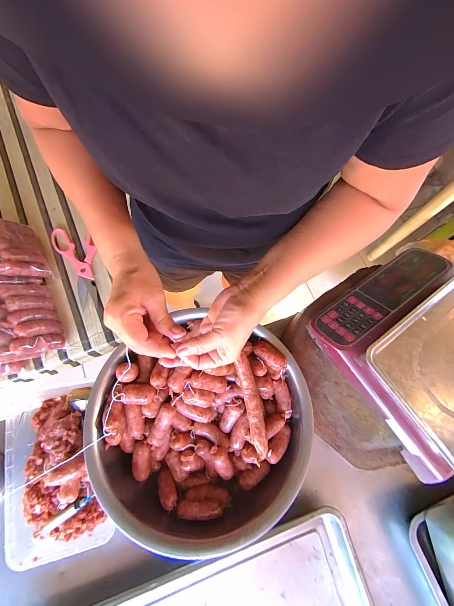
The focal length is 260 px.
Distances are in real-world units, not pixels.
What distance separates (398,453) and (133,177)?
607mm

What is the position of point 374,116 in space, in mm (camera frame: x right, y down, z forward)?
(103, -130, 183)

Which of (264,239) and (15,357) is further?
(15,357)

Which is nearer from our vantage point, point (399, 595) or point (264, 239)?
point (264, 239)

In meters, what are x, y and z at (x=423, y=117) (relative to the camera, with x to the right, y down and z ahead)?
(0.148, -0.139, 0.197)

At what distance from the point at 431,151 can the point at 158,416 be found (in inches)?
19.52

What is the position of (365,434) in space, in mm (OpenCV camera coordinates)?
(259, 247, 479)

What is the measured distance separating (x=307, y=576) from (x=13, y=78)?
0.82 meters

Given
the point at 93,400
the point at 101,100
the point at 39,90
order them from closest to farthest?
the point at 101,100
the point at 39,90
the point at 93,400

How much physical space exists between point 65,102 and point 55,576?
677mm

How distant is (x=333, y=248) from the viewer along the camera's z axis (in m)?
0.32

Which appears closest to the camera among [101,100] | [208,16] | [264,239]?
[208,16]

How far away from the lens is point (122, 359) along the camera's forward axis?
0.46m

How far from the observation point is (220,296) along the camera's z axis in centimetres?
32.6

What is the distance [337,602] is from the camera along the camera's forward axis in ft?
1.51

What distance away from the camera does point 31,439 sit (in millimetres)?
459

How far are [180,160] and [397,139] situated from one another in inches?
7.03

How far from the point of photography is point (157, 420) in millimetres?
443

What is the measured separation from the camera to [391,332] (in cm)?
41.3

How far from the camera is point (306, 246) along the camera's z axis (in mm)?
316

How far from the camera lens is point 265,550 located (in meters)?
0.47

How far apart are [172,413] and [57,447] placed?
20.8 cm

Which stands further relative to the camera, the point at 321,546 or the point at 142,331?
the point at 321,546
